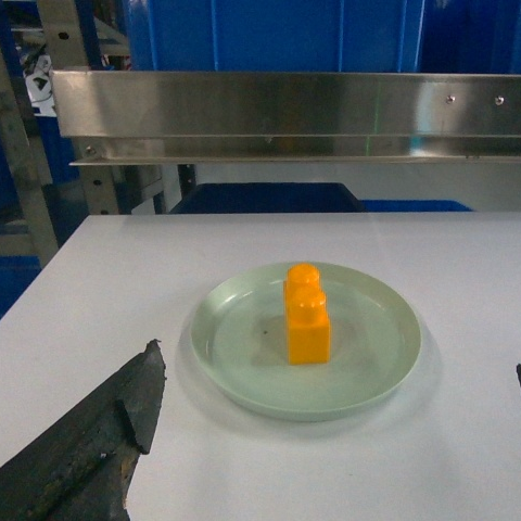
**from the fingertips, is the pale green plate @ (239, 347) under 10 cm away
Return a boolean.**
False

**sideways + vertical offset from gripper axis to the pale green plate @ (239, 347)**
5.6 cm to the left, 15.0 cm down

